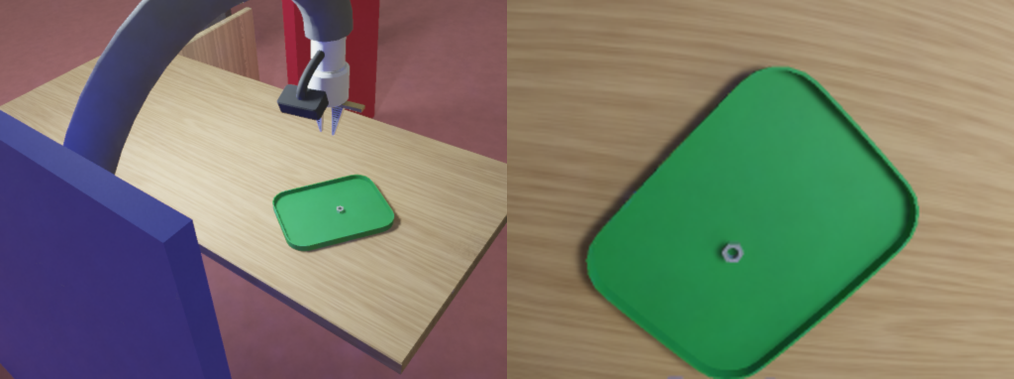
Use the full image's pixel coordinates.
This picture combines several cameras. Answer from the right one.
[request] closer one? the tray @ [763, 199] / pixel [910, 369]
[reply] the tray @ [763, 199]
[request] Which is the more distant of pixel [902, 264] and pixel [635, 47]?
[reply] pixel [902, 264]
[request] camera to the nut @ [732, 257] distance pls
(in m) No need to be exact.
[reply] approximately 0.33 m
